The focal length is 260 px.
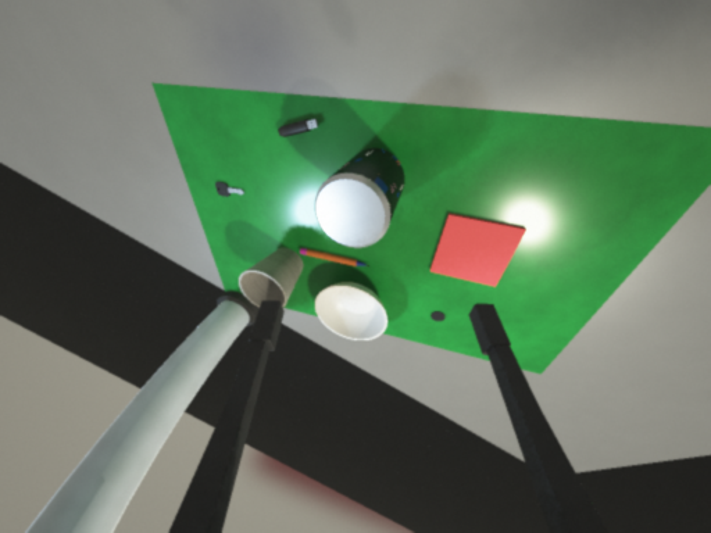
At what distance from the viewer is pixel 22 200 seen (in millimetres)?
1746

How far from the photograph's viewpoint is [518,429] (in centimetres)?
10.0

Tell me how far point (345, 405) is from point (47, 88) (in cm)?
232.9

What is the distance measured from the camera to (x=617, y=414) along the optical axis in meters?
0.439

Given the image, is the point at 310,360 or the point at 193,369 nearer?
the point at 193,369

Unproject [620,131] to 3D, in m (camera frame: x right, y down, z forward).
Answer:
(0.242, -0.124, 0.234)

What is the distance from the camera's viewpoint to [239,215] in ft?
1.373

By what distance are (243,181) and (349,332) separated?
0.301 m

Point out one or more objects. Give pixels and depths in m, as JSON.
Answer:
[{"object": "cup", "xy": [277, 268], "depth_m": 0.378}, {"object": "coin", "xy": [438, 315], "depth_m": 0.420}, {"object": "plug", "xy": [297, 128], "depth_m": 0.300}, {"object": "bowl", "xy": [352, 311], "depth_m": 0.469}, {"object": "key", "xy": [227, 190], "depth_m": 0.392}, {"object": "tile", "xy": [475, 249], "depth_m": 0.331}]

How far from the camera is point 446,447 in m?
2.091

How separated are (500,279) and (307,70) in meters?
0.350

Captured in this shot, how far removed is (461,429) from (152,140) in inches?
90.22

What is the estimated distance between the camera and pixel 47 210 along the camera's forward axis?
1.730 metres

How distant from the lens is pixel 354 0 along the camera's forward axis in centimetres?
23.4

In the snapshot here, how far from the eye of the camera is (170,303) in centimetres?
199.4

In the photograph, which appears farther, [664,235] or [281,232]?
[281,232]

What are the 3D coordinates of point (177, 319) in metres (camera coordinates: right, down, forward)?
(-1.477, 0.443, 2.121)

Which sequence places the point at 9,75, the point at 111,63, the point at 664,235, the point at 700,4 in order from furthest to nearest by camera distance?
the point at 9,75 → the point at 111,63 → the point at 664,235 → the point at 700,4
